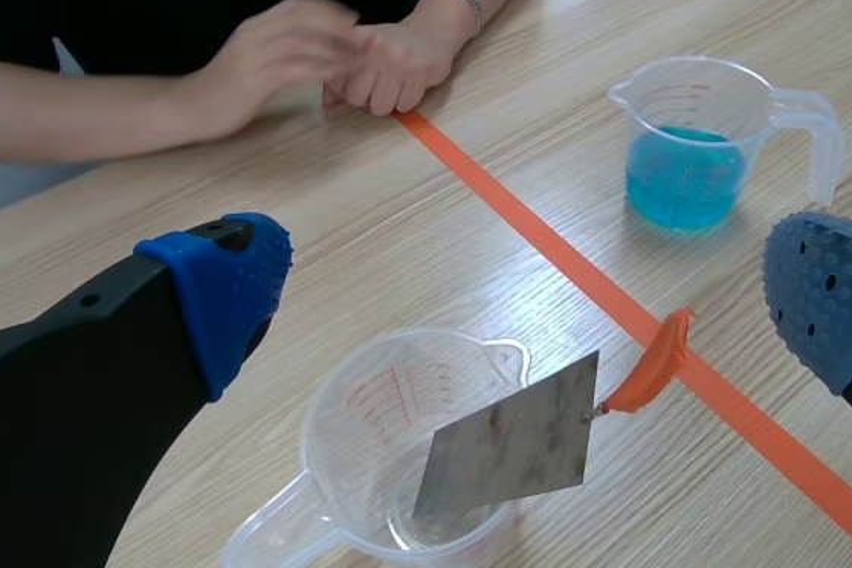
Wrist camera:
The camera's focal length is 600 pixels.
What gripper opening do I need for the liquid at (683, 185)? About 68 millimetres.
